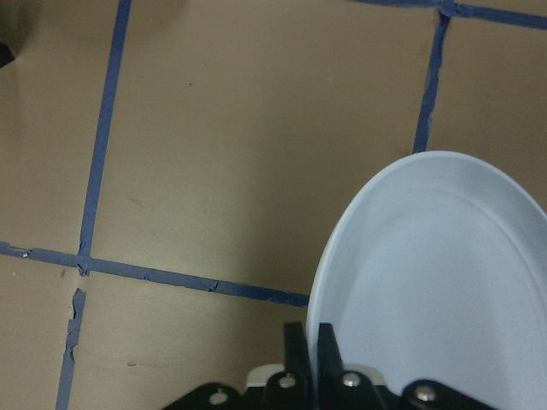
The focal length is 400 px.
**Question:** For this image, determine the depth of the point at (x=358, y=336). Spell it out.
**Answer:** nineteen centimetres

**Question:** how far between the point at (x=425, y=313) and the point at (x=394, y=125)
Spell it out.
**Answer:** sixteen centimetres

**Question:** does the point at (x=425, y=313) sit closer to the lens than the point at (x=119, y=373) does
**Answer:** yep

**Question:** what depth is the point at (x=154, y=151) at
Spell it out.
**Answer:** thirty-one centimetres

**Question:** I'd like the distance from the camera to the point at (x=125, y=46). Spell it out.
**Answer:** thirty-one centimetres

